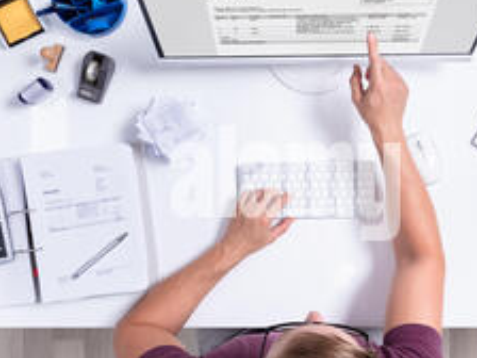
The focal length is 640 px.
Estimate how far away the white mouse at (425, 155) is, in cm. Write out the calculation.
Edges: (412, 132), (436, 183)
Real size across the view ≈ 10.3 cm
Size in the image = sqrt((436 - 412)^2 + (183 - 132)^2) = 56 px
Distance = focal length * real size / size in the image = 640 * 10.3 / 56 = 117.7 cm
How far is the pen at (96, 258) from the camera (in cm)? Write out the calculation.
Edges: (71, 279), (128, 232)
Real size across the view ≈ 13.3 cm
Size in the image = sqrt((128 - 71)^2 + (279 - 232)^2) = 74 px
Distance = focal length * real size / size in the image = 640 * 13.3 / 74 = 115.0 cm
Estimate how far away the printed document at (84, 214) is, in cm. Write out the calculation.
Edges: (78, 147), (101, 297)
Real size across the view ≈ 27.3 cm
Size in the image = sqrt((101 - 78)^2 + (297 - 147)^2) = 152 px
Distance = focal length * real size / size in the image = 640 * 27.3 / 152 = 114.9 cm
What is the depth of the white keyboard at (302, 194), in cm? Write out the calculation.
Edges: (236, 181), (384, 191)
Real size across the view ≈ 27.2 cm
Size in the image = sqrt((384 - 236)^2 + (191 - 181)^2) = 148 px
Distance = focal length * real size / size in the image = 640 * 27.2 / 148 = 117.6 cm
